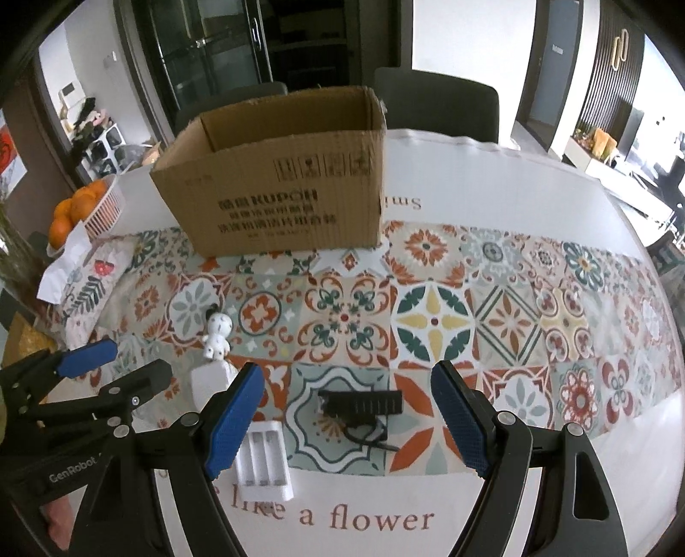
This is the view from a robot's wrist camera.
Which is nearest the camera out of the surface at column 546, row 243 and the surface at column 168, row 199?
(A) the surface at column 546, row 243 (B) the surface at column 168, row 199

B

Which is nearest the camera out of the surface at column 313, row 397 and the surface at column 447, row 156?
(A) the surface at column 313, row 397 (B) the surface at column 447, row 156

A

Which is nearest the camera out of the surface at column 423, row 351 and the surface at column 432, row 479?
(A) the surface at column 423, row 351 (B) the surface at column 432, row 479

B

